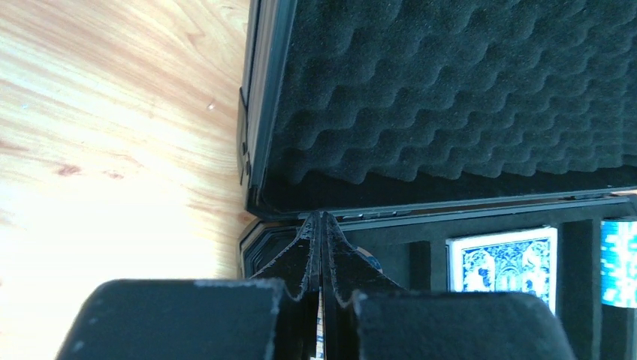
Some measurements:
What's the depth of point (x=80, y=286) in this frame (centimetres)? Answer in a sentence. Point (x=80, y=286) lies at roughly 17.5 centimeters from the camera.
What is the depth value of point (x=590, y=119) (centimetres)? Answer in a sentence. The distance from the camera to point (x=590, y=119) is 19.5 centimeters.
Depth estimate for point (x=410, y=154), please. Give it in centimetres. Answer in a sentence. The distance between the lens and point (x=410, y=154) is 17.2 centimeters.
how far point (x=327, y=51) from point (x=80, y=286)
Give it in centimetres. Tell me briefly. Straight-line distance, point (x=327, y=51) to point (x=80, y=286): 18.0 centimeters.
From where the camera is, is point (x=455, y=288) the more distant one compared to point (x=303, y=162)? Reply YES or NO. YES.
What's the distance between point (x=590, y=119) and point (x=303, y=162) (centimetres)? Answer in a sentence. Measured point to point, point (x=590, y=119) and point (x=303, y=162) are 17.8 centimeters apart.
